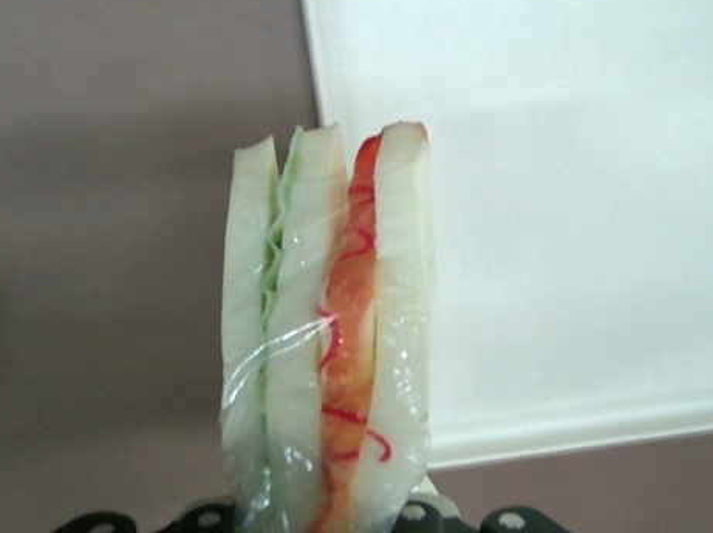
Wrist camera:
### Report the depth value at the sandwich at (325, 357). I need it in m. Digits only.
0.13

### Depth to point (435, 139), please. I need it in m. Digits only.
0.26

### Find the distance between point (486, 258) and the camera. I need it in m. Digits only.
0.28

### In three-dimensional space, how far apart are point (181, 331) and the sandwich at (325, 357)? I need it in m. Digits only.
0.19

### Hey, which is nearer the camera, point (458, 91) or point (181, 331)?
point (458, 91)

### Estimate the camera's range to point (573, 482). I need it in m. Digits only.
0.33

